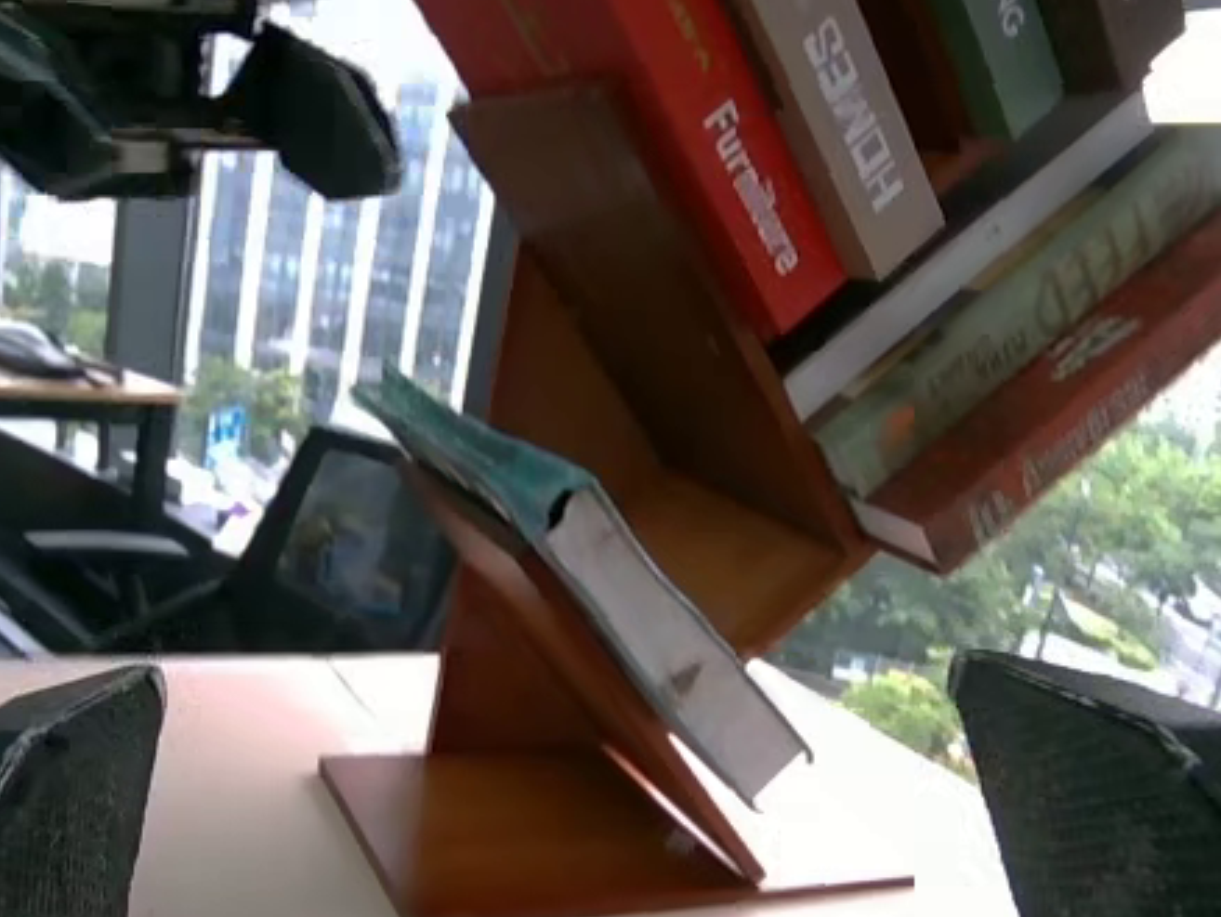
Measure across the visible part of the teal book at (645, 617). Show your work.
Physical size ≈ 17.8 cm
Edges: (443, 405), (785, 764)
Size in pixels = √((785 - 443)² + (764 - 405)²) = 496 px
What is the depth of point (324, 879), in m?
0.49
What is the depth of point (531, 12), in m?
0.35
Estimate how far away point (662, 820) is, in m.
0.58
